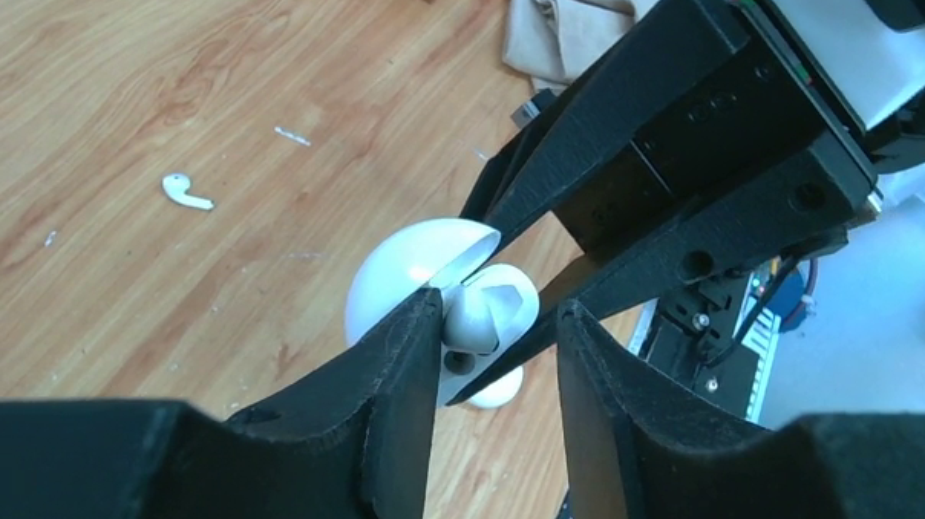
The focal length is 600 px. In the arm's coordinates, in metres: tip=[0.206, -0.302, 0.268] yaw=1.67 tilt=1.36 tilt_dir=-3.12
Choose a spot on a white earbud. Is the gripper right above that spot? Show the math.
White earbud: at (175, 182)
Where the gripper would land: (490, 310)
Gap right in the image ≈ -0.130 m
Gap up in the image ≈ 0.142 m
Image right, in the arm's axes = (cos(yaw), sin(yaw)) = (cos(1.67), sin(1.67)) = (-0.099, 0.995)
Image up, in the arm's axes = (-sin(yaw), cos(yaw)) = (-0.995, -0.099)
Move = gap right × image right + gap up × image up = -0.130 × (-0.099, 0.995) + 0.142 × (-0.995, -0.099) = (-0.128, -0.143) m
Target = tip + move = (0.206, -0.302) + (-0.128, -0.143) = (0.078, -0.445) m
Length of the move = √((-0.128)² + (-0.143)²) = 0.192 m
Lined up (within 0.02 m)? 0.192 ≥ 0.02, so no
